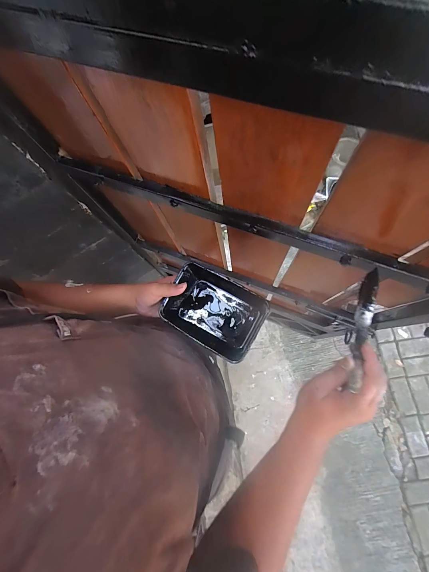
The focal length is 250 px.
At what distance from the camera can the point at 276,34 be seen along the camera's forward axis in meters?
0.172

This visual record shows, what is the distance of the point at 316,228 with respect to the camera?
0.410m

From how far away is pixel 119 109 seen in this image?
0.353m

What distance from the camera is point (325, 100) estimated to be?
0.663 feet

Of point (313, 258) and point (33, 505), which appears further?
point (313, 258)

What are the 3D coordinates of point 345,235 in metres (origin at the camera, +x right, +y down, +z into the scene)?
(0.209, -0.081, 0.404)

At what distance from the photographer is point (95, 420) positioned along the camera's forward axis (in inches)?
7.87

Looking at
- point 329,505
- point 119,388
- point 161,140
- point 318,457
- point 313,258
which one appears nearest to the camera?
point 119,388

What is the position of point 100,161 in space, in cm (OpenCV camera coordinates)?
(-22.8, -25.1, 51.0)

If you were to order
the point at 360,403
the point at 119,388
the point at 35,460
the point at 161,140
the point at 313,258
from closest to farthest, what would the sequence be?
the point at 35,460, the point at 119,388, the point at 360,403, the point at 161,140, the point at 313,258

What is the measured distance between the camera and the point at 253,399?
1.457 meters

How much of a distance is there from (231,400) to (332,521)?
0.789 meters

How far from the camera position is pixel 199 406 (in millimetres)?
343

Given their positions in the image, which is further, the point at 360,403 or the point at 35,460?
the point at 360,403

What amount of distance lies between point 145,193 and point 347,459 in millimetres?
1728

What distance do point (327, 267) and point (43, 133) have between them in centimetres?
71.0

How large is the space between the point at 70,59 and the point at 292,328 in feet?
4.195

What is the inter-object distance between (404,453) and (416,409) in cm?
26.0

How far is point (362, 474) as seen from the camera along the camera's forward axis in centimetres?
140.4

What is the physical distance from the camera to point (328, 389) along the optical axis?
32.6 cm

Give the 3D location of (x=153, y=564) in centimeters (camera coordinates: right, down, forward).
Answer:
(-4.1, 18.7, 17.0)

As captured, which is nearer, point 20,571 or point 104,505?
point 20,571

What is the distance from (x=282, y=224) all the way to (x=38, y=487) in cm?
41.8
